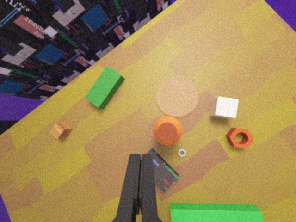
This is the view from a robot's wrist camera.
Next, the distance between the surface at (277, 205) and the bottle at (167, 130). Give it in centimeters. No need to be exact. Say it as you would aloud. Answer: twenty-nine centimetres
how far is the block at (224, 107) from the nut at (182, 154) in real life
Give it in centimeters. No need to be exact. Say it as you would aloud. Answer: fourteen centimetres
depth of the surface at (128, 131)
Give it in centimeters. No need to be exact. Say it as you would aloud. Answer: thirty-one centimetres
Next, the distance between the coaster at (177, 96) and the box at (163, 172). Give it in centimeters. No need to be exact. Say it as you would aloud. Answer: eighteen centimetres
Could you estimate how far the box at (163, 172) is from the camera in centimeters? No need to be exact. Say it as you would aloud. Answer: twenty-seven centimetres
